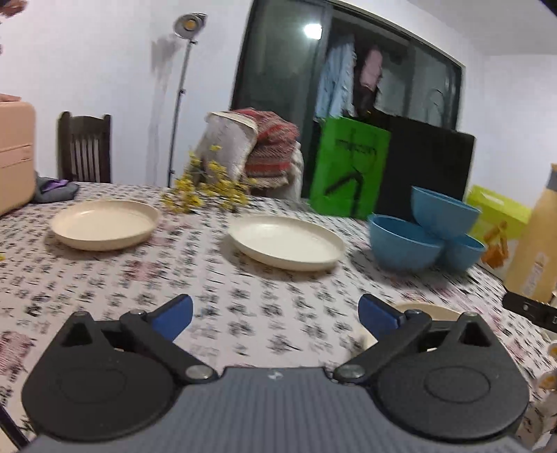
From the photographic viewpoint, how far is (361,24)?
74.98 inches

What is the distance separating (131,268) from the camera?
0.300 m

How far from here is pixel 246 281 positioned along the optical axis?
331 millimetres

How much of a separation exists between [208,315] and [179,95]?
178.1 cm

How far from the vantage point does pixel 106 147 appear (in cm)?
101.9

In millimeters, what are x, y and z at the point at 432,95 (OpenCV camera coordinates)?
(1712, -1499, 2188)

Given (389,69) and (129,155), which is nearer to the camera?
(129,155)

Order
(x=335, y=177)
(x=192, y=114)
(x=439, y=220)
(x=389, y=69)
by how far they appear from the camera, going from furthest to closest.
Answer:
1. (x=389, y=69)
2. (x=192, y=114)
3. (x=335, y=177)
4. (x=439, y=220)

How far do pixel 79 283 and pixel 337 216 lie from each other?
646 mm

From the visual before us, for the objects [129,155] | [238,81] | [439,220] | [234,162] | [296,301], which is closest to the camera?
[296,301]

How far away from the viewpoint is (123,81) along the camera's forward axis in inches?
47.49

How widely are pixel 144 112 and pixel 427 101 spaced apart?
2.720 m

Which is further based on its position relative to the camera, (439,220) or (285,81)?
(285,81)

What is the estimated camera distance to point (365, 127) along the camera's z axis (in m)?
0.654

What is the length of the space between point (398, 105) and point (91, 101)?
3.224 meters

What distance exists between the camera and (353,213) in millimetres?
742

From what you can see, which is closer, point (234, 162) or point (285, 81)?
point (234, 162)

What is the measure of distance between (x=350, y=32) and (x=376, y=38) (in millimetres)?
302

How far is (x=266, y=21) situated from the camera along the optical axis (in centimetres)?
171.7

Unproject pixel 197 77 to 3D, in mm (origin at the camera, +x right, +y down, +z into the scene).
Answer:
(-589, -1154, 1632)

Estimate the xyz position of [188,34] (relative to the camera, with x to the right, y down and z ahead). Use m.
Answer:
(-0.585, -1.315, 1.293)

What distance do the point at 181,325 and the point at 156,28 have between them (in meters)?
2.023

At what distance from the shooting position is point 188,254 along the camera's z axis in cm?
36.9
